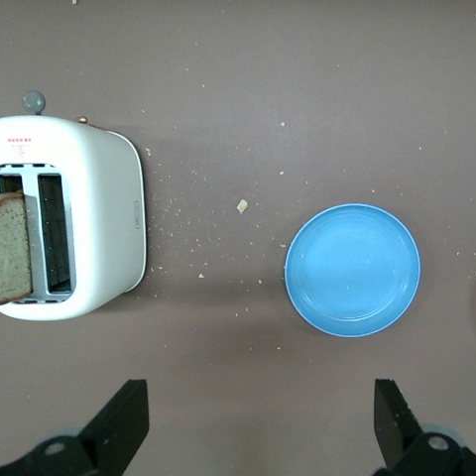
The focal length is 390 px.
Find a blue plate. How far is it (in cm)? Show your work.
Location: (353, 260)
Opposite edges: (285, 270), (419, 270)
Span in pixels = 419 − 285 = 134 px
True span ≈ 19.9 cm
Distance = focal length × true span / span in pixels = 390 × 19.9 / 134 = 57.9 cm
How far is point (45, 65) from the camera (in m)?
0.535
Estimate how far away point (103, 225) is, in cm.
42.8
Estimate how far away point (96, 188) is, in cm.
41.6
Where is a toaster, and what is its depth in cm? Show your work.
Location: (77, 171)
Opposite edges: (45, 116), (78, 316)
Span in pixels = √((78 − 45)² + (316 − 116)²) = 203 px
True span ≈ 21.4 cm
Distance = focal length × true span / span in pixels = 390 × 21.4 / 203 = 41.1 cm
